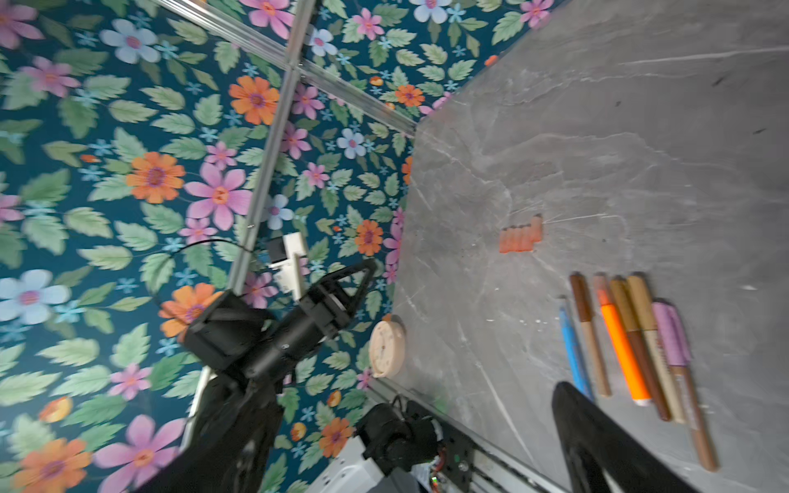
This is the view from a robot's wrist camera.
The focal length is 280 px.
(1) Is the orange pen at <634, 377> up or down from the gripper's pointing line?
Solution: Down
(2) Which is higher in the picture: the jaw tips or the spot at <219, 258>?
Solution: The spot at <219, 258>
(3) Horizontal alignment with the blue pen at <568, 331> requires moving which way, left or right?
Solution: Right
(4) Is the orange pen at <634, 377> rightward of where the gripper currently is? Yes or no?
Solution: Yes
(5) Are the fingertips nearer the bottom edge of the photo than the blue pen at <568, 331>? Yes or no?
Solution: Yes
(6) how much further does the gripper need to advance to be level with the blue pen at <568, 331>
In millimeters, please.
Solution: ~215 millimeters
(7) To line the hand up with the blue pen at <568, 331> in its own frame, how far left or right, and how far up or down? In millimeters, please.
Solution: Right by 209 millimeters, then down by 174 millimeters
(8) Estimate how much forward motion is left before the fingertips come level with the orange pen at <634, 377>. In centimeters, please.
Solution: ~14.6 centimeters
